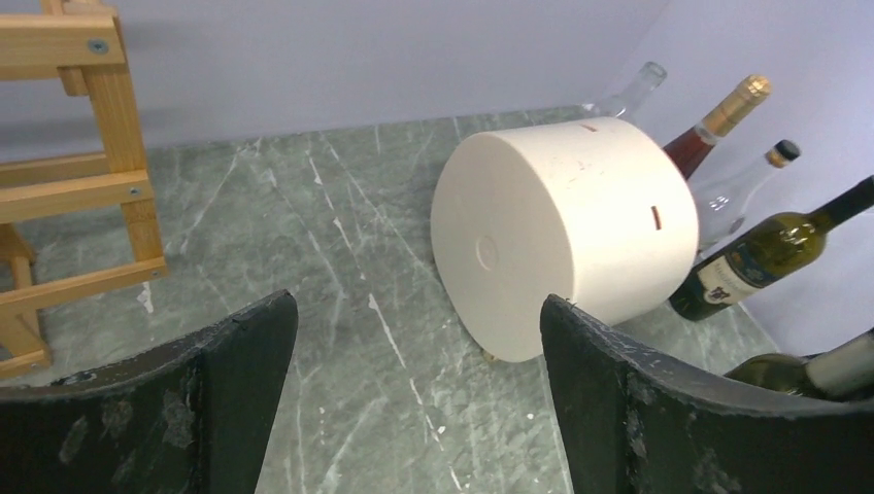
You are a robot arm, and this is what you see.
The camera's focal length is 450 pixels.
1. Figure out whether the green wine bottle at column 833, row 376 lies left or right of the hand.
Right
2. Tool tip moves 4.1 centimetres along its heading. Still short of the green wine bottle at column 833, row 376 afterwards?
Yes
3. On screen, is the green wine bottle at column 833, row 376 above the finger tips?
No
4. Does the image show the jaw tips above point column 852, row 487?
Yes
